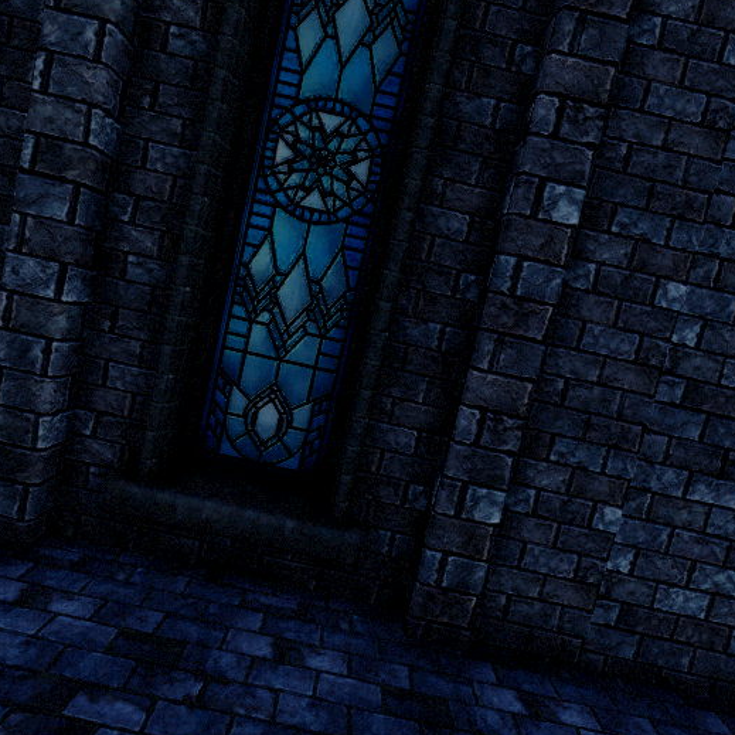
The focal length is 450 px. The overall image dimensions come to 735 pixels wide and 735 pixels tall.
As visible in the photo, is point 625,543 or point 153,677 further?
point 625,543

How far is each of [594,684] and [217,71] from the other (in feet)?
15.2

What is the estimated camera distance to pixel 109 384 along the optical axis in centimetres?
312

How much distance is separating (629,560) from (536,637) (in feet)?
2.68

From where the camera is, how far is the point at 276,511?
3.14 m

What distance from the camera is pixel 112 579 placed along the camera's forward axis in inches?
115

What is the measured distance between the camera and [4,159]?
2938mm

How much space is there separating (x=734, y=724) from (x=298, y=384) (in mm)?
3598

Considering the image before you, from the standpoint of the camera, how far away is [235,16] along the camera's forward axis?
2.75m

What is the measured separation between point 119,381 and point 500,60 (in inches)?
132

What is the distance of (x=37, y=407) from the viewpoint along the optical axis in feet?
9.37

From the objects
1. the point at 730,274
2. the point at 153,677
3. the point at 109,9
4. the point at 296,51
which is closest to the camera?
the point at 153,677

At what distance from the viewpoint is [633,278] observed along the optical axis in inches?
114

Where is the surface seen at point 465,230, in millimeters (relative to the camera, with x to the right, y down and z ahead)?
(653, -930, 3034)

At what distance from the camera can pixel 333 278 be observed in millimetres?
3292

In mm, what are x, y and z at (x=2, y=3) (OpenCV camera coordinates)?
(-2379, -2372, 2829)

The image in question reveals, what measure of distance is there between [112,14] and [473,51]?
2229mm

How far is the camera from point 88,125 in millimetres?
2667

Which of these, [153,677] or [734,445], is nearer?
[153,677]

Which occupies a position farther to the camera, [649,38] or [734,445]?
[734,445]

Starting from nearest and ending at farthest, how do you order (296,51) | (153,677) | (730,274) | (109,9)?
(153,677) → (109,9) → (730,274) → (296,51)

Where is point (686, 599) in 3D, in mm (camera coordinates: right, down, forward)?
(2130, 1548, 3130)

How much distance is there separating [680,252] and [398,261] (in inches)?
69.4
